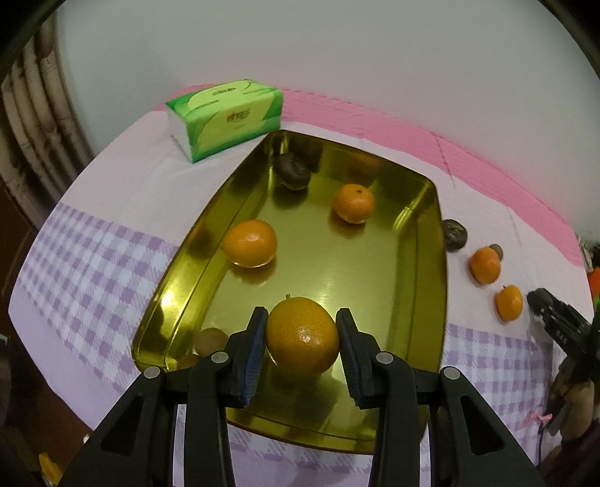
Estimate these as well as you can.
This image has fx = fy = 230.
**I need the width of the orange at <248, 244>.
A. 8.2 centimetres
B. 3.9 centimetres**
B. 3.9 centimetres

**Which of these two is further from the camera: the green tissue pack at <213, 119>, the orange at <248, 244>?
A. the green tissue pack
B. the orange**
A. the green tissue pack

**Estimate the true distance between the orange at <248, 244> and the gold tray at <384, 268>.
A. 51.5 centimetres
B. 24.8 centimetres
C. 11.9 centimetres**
C. 11.9 centimetres

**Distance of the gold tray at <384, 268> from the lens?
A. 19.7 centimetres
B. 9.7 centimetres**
A. 19.7 centimetres

